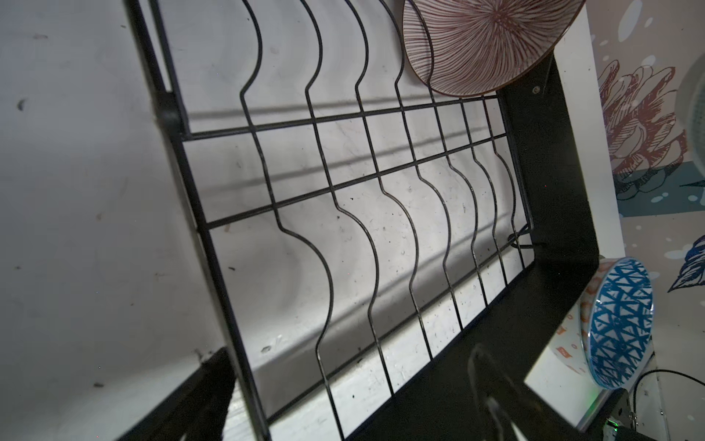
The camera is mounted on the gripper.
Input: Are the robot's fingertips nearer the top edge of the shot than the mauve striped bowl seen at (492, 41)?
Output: no
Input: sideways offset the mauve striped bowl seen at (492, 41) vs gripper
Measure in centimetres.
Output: right by 11.4
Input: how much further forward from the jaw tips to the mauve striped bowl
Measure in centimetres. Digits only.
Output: 16.8
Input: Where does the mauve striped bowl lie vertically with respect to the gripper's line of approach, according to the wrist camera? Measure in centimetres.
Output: up by 11.4
